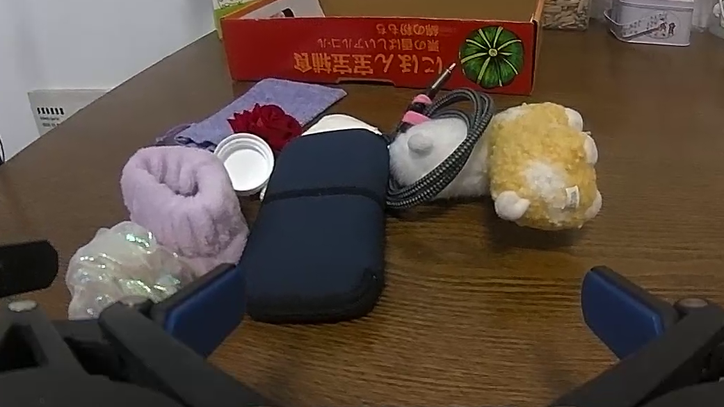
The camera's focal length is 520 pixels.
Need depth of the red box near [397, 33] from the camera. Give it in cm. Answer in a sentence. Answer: The red box near [397, 33] is at a depth of 47.4 cm.
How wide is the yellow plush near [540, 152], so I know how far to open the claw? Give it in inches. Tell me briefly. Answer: Measured across, the yellow plush near [540, 152] comes to 2.1 in.
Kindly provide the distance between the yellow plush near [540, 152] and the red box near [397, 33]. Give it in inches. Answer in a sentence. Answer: The distance separating the yellow plush near [540, 152] and the red box near [397, 33] is roughly 10.3 in.
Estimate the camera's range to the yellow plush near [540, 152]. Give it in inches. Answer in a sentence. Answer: From the viewpoint of this photo, the yellow plush near [540, 152] is 9.8 in away.
